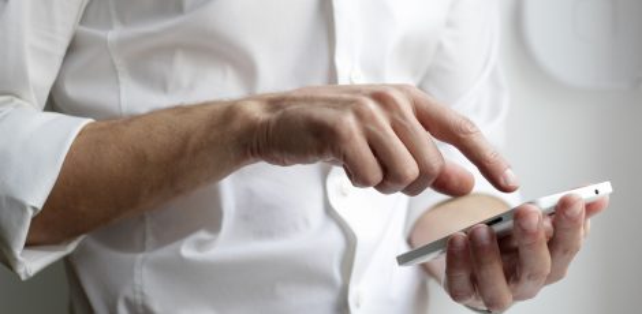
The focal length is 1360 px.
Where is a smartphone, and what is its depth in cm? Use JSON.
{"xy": [503, 223], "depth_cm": 81.9}
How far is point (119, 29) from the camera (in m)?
0.897
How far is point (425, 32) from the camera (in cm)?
99.5
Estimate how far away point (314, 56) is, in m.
0.925
